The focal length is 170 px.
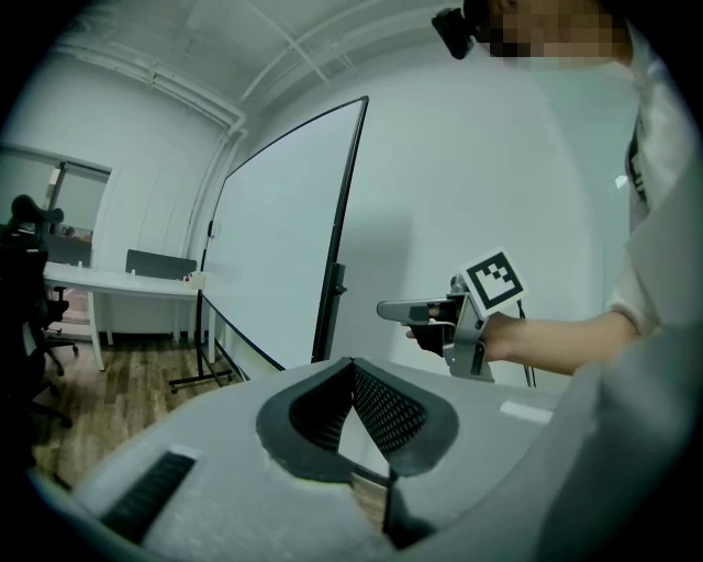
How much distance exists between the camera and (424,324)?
0.209m

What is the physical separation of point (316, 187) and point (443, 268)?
20.55 inches

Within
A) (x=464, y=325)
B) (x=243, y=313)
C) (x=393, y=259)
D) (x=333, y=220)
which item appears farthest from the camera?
(x=393, y=259)

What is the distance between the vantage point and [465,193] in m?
0.561

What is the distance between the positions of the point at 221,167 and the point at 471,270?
109.56 inches

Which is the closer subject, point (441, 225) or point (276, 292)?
point (276, 292)

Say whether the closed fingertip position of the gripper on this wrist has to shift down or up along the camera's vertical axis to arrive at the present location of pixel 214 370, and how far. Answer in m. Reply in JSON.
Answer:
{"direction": "down", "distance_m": 0.831}

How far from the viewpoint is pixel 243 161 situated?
1835 mm

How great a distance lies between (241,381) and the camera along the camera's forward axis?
3.980 ft

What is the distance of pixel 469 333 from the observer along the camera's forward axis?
160 millimetres

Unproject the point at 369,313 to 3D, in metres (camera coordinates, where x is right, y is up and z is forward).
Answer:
(0.075, -0.148, 0.719)

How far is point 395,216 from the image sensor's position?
70.2 cm

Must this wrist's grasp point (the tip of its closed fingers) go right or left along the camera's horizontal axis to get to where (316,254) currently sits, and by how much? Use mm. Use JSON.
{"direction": "left", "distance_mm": 94}

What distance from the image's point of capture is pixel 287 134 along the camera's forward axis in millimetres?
574

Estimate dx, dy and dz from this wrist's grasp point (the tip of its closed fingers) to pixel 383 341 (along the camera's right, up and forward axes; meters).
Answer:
(0.125, -0.211, 0.562)

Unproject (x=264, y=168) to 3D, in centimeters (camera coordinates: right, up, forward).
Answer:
(-40.2, 50.8, 61.9)

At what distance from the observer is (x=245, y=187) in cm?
69.7

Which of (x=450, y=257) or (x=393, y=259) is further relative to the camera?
(x=393, y=259)

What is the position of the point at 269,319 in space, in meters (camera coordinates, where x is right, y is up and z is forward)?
(-0.253, -0.123, 0.468)

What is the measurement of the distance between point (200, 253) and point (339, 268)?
2172 millimetres

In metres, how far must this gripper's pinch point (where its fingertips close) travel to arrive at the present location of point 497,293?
0.162

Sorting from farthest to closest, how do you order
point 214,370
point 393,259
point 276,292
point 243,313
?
point 214,370 > point 393,259 > point 243,313 > point 276,292

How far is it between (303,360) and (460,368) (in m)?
0.345

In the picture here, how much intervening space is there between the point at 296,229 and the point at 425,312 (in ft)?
1.290

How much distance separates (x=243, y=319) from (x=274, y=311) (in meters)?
0.218

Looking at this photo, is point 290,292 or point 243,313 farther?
point 243,313

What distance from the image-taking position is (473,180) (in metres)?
0.543
